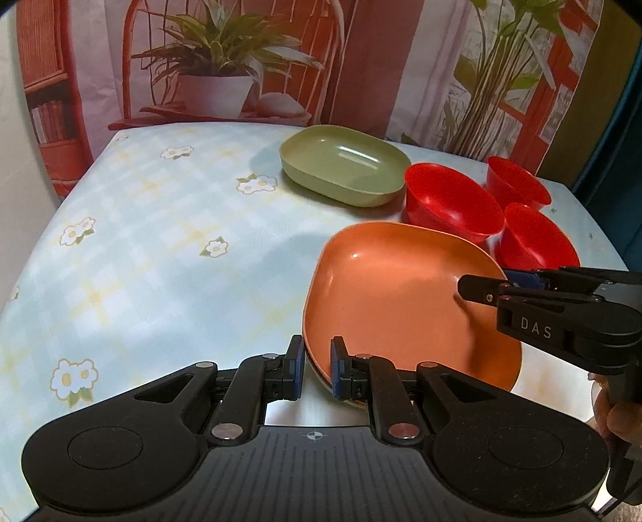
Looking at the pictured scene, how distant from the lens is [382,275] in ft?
0.714

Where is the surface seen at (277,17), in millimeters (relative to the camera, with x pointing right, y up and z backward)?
(-60, 391, -347)

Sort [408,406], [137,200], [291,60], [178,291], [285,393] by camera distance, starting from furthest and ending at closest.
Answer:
[291,60]
[137,200]
[178,291]
[285,393]
[408,406]

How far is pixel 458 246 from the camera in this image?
0.217 metres

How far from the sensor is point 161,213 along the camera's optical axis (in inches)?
10.42

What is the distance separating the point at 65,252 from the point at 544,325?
1.256 ft

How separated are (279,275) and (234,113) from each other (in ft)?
1.257

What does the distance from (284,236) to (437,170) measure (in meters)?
0.182

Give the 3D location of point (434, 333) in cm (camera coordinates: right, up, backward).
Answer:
(8.6, -5.0, -19.7)

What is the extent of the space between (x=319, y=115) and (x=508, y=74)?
14.67 inches

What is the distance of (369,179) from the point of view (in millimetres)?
337

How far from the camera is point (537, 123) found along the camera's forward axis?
427mm

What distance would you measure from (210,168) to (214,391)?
296mm

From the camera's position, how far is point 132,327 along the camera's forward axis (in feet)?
0.618

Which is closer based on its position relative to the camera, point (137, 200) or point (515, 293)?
point (515, 293)

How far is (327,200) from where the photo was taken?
1.009 feet

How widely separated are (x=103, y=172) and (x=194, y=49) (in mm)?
271

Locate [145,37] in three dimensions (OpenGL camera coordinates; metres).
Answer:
(-0.300, 0.401, -0.342)

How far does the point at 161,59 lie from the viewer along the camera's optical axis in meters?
0.384

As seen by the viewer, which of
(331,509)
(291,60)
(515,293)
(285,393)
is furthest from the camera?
(291,60)

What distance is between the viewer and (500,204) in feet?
1.114

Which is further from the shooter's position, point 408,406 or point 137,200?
point 137,200

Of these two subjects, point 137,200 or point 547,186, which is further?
point 547,186
